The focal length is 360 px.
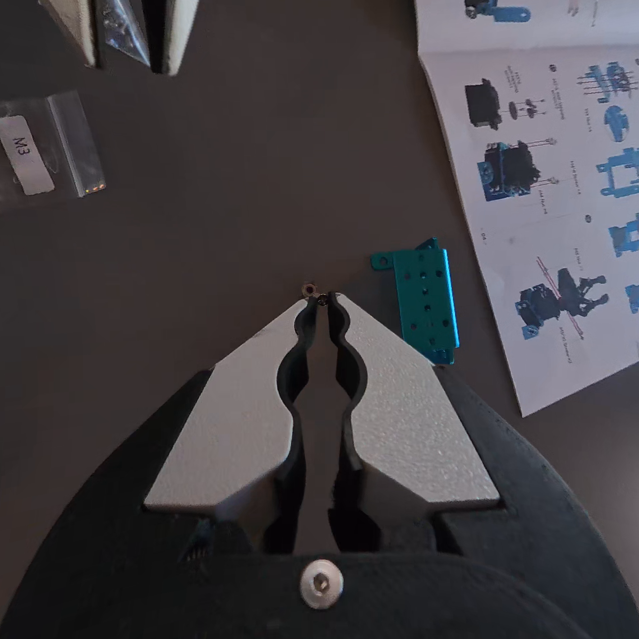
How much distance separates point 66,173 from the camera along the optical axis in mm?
147

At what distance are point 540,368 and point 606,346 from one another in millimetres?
57

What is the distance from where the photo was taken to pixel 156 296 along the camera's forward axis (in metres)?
0.152

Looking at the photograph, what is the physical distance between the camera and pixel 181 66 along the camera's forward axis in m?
0.165

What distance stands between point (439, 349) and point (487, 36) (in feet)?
0.640

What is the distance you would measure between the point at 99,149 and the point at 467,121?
0.613 feet

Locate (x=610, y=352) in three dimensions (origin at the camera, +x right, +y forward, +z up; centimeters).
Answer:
(18.7, 22.8, -2.2)

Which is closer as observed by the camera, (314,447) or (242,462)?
(242,462)

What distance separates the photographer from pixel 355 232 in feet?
0.598

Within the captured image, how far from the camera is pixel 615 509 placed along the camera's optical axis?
0.217m

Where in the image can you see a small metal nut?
(308, 288)

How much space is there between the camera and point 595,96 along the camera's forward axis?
24.1 cm

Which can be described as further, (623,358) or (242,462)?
(623,358)

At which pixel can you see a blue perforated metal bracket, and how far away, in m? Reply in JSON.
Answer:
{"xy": [426, 301], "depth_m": 0.152}

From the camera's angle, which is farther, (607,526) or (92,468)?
(607,526)

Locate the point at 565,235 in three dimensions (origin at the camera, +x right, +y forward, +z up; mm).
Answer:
(154, 225, 52)

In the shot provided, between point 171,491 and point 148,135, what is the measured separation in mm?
149

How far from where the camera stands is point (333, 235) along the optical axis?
17.9 cm

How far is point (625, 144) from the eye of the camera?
0.247 metres

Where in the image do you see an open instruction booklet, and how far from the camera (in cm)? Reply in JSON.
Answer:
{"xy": [597, 179], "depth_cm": 23.7}
